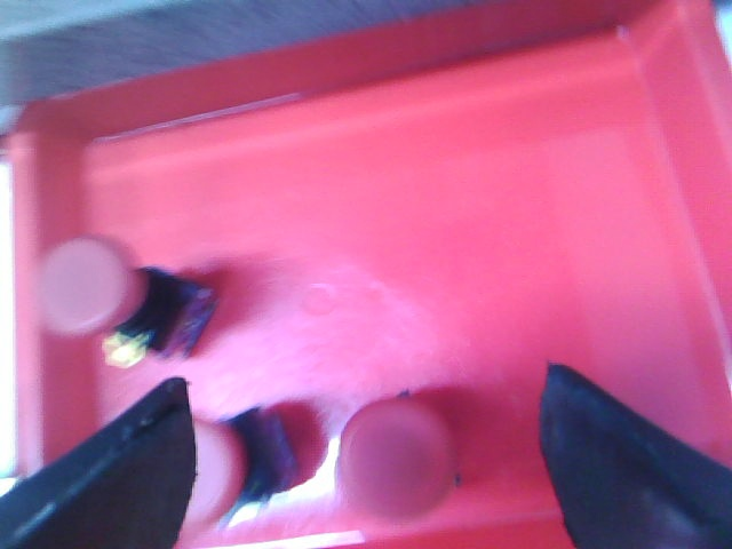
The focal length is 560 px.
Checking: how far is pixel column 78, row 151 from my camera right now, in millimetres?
293 mm

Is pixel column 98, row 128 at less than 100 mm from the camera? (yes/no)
no

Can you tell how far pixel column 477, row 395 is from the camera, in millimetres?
248 mm

